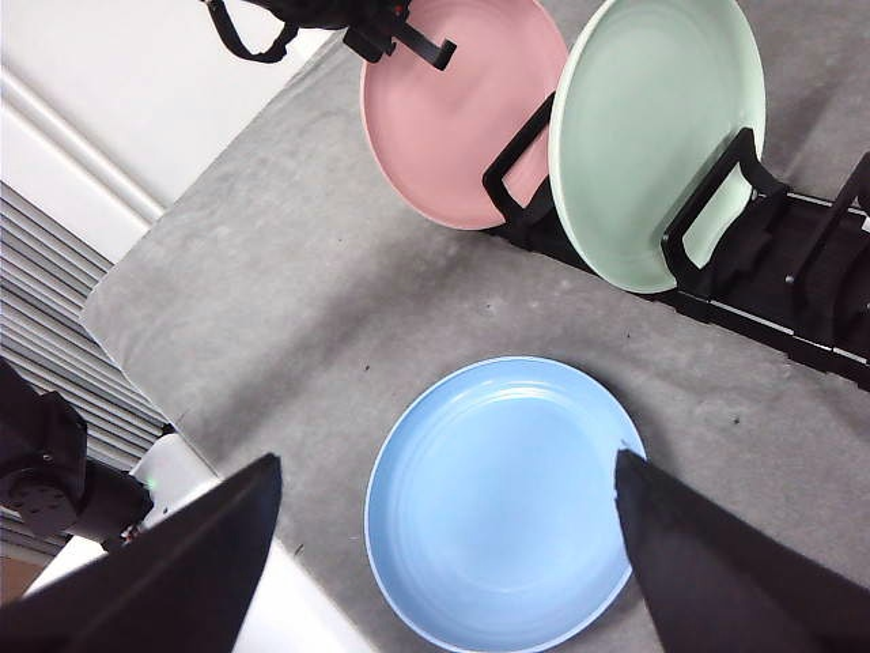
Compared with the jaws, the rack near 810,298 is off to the right.
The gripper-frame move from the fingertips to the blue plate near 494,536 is 3.2 cm to the right, 21.0 cm down and 22.8 cm forward.
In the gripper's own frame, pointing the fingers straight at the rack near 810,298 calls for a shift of 23.0 cm to the right and 5.4 cm down.
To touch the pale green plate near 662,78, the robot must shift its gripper 14.3 cm to the right, 7.6 cm up and 33.3 cm forward.
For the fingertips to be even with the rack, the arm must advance 26.5 cm.
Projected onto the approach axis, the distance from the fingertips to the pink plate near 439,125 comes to 44.4 cm.
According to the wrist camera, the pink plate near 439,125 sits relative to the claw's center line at 4.1 cm up.
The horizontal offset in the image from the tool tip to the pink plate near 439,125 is 0.5 cm to the left.
